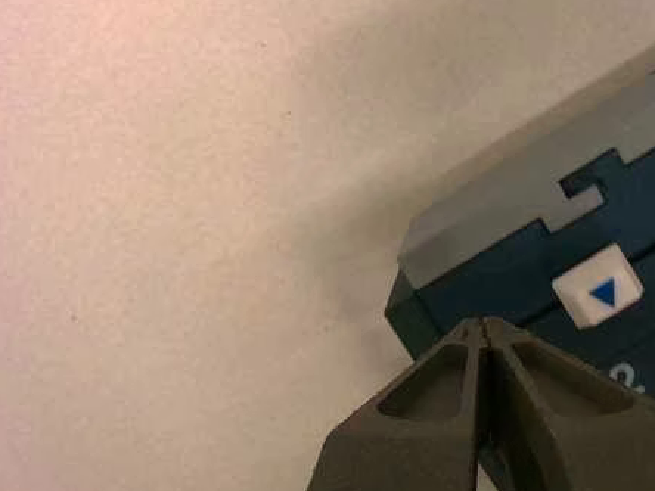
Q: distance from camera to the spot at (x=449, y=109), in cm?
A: Depth: 23.6 cm.
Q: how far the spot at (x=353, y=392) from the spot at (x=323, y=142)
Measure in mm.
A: It comes to 101 mm.
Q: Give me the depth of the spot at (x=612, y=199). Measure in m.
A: Roughly 0.149 m.
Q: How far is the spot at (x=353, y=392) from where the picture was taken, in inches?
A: Looks like 10.3 in.
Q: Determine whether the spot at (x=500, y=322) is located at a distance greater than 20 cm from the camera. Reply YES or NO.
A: NO
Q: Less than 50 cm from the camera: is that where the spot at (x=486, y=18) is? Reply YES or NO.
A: YES
